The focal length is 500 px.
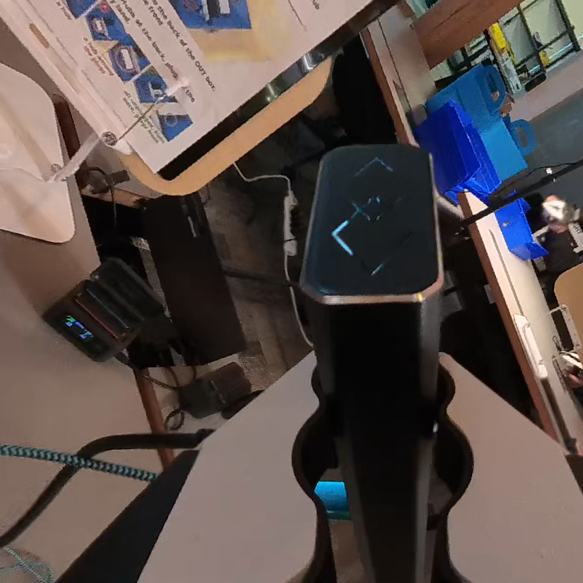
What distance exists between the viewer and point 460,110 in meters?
1.94

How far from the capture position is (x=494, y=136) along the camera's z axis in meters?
2.05

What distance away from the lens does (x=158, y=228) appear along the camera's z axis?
79.2 cm

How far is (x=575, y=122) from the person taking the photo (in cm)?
355.6

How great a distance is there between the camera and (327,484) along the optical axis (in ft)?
0.64

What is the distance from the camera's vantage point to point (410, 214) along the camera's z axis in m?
0.09

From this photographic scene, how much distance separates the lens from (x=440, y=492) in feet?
8.55

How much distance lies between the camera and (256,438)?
98 millimetres

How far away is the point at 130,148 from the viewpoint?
572mm
